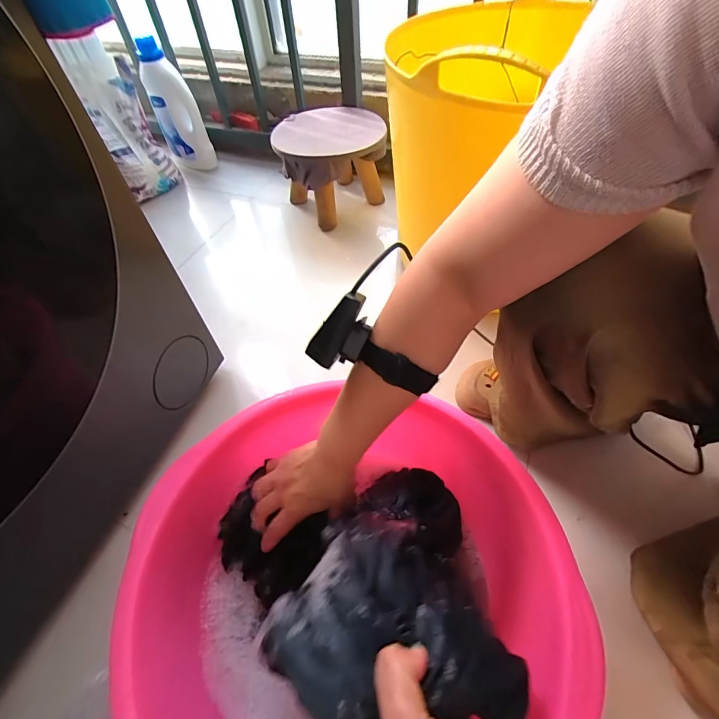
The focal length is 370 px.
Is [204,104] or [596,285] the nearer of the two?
[596,285]

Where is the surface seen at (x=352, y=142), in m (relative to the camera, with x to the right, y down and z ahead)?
(-0.016, -0.480, 0.820)

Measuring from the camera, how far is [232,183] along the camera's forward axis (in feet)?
3.47

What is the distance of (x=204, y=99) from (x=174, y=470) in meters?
1.25

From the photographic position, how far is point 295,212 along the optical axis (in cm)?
99.3

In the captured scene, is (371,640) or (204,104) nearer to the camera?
(371,640)

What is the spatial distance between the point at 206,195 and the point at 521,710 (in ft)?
4.05

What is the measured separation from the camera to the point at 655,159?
0.16 meters

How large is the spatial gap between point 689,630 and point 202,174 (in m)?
1.37

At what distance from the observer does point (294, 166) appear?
0.80 metres

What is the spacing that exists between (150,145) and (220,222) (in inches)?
9.63

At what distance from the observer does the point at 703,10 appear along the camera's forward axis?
12.6cm

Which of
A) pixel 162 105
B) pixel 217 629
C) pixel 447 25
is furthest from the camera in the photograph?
pixel 162 105

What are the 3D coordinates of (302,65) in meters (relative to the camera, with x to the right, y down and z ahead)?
(-0.149, -0.775, 0.978)

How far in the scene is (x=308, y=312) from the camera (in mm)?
1018

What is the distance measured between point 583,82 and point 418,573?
34.1 centimetres

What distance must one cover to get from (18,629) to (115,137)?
1.02m

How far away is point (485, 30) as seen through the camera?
2.174ft

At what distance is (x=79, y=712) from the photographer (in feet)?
1.20

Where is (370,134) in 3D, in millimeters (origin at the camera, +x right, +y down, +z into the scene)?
(25, -504, 830)

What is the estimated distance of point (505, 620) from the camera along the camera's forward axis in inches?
14.53

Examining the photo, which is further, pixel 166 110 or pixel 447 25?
pixel 166 110

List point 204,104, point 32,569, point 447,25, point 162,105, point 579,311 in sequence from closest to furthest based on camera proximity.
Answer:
point 579,311 → point 32,569 → point 447,25 → point 162,105 → point 204,104
